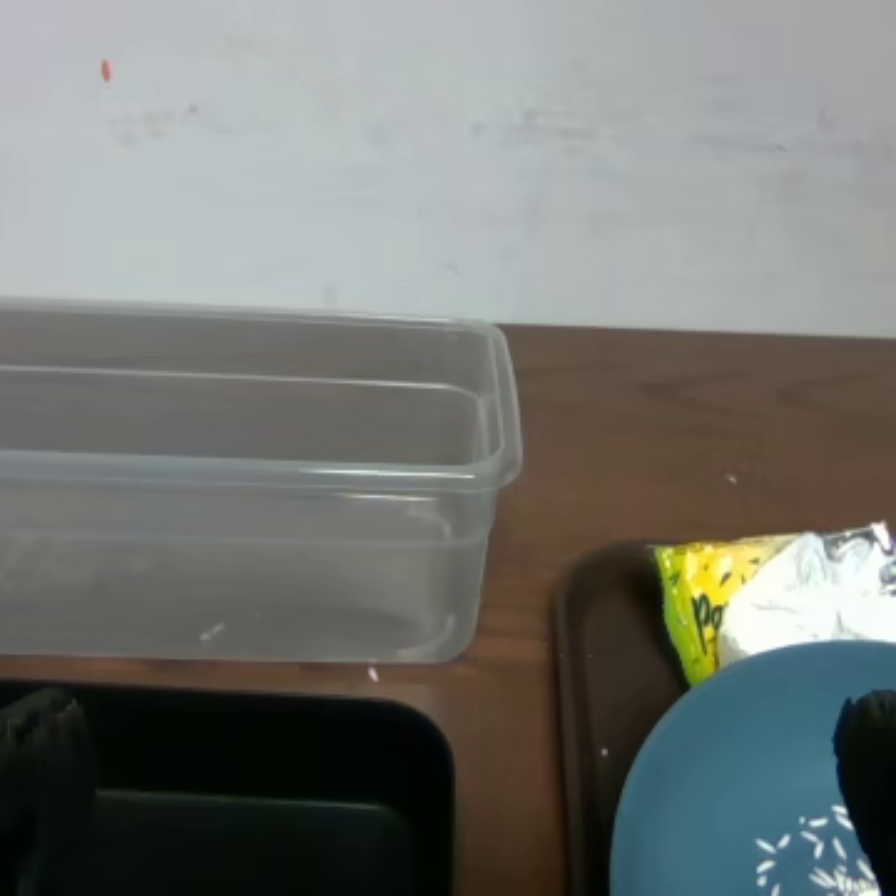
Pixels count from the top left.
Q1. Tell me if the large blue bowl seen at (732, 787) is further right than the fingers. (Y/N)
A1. Y

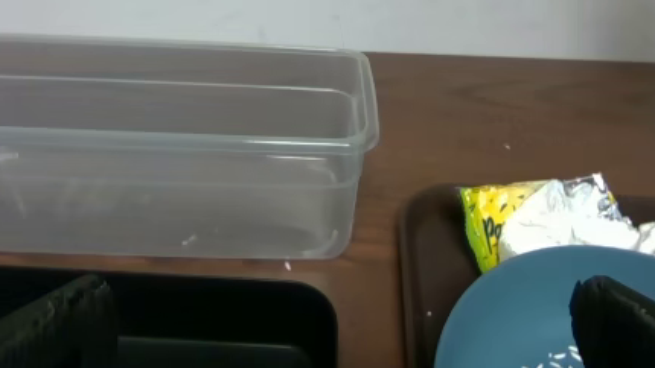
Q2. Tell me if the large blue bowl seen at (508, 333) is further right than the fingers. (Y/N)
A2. Y

